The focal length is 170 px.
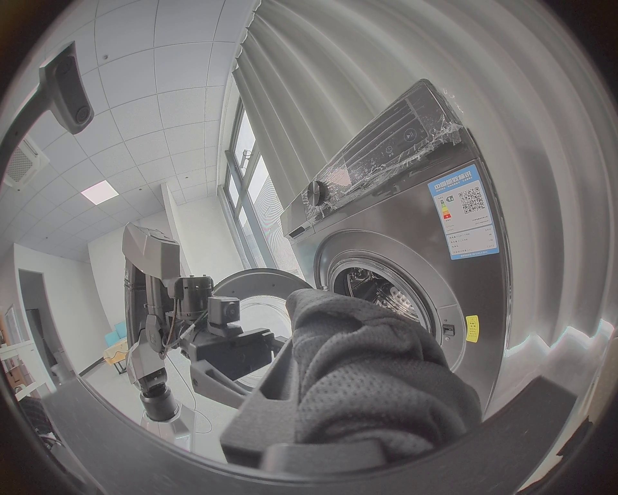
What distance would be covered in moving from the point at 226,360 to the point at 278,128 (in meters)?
1.329

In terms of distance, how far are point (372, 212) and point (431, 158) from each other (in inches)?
5.20

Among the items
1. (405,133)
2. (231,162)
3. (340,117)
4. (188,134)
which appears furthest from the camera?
(231,162)

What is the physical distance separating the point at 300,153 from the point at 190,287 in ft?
3.277

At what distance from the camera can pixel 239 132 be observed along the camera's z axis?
216.0 centimetres

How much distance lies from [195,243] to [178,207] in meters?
0.985

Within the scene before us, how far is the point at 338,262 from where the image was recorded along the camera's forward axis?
43.0 cm

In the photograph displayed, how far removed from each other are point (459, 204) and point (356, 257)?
23.2 cm

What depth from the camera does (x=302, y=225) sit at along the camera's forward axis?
1.596 feet

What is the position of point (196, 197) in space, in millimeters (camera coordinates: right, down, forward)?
(-2700, -1179, 3439)

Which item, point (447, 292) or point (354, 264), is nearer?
point (447, 292)

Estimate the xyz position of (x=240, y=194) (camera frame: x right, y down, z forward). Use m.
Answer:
(-1.200, -0.911, 2.698)

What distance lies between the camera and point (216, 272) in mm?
3408

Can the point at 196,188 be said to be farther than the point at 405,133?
Yes

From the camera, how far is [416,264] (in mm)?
245

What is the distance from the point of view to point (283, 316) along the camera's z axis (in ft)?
1.598

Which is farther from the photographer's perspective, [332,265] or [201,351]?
[332,265]

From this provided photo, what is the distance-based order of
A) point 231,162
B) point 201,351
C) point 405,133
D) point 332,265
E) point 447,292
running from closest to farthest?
1. point 201,351
2. point 405,133
3. point 447,292
4. point 332,265
5. point 231,162

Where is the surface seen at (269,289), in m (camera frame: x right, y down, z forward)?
(-0.126, 0.132, 0.506)

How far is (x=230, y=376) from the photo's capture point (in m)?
0.140

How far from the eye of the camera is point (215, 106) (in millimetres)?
1661

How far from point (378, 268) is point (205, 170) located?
3677 millimetres

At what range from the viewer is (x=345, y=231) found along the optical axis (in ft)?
1.176
